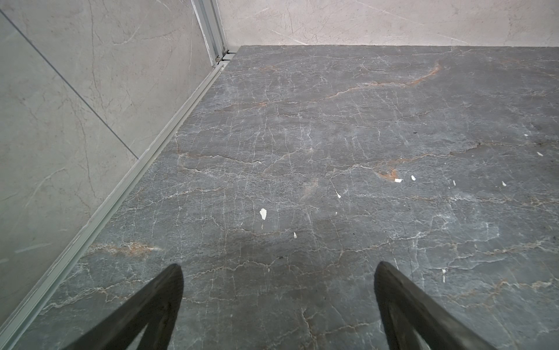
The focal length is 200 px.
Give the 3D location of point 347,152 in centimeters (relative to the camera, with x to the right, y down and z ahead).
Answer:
(7.5, -1.7, 21.3)

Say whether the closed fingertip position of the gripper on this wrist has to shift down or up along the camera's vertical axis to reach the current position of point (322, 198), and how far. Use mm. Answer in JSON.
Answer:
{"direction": "up", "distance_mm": 26}

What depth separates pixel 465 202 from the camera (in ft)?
0.546

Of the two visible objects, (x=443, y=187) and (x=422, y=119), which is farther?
(x=422, y=119)

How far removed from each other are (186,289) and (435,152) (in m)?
0.259

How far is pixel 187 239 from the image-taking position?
17.5 centimetres

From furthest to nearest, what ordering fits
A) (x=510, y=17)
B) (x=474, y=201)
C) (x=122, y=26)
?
(x=510, y=17)
(x=122, y=26)
(x=474, y=201)

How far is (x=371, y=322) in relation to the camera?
128mm

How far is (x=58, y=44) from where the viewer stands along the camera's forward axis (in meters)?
0.207

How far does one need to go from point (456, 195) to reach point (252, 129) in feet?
0.716

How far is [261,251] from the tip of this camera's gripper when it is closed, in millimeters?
70

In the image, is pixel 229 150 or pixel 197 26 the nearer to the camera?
pixel 229 150

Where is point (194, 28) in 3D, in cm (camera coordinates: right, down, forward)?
(-15.8, -24.7, 36.7)

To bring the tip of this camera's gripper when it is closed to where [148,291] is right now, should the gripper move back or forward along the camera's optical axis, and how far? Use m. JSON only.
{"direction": "back", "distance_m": 0.019}

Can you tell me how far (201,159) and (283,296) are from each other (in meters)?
0.162

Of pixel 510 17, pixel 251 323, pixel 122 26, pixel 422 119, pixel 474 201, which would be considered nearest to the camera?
pixel 251 323

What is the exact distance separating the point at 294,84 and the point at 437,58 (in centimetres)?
22.9

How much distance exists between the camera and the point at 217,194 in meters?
0.200

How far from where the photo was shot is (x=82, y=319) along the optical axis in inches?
5.79

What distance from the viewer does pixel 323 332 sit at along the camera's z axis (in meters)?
0.128

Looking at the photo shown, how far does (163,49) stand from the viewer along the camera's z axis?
317mm

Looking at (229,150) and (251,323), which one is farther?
(229,150)

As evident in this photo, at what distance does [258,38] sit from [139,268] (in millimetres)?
413

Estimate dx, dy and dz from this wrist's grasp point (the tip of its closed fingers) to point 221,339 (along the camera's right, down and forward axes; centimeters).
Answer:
(-3.8, 5.6, 3.7)

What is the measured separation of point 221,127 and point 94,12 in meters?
0.188

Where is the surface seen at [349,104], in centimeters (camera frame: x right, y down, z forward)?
(9.4, -8.0, 26.0)

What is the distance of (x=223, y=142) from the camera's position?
244 mm
